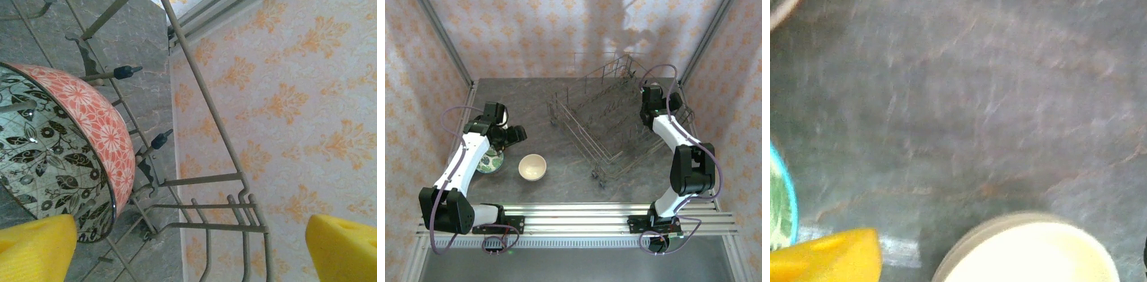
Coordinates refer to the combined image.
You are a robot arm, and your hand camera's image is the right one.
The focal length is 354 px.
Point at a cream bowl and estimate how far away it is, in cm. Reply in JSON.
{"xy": [1023, 276], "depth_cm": 25.1}
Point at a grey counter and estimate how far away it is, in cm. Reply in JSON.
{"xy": [1019, 79], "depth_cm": 24.2}
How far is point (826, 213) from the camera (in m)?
0.22
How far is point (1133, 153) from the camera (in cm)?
27.4
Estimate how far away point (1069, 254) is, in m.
0.23
